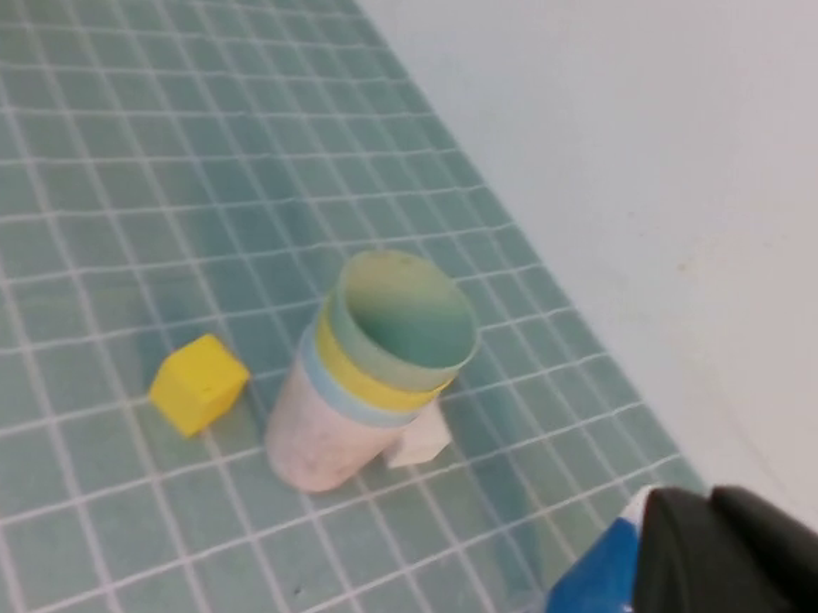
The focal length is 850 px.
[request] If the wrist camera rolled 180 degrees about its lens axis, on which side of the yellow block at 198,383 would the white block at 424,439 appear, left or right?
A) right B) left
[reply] B)
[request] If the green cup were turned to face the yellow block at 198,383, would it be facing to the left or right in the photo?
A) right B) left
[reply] B)
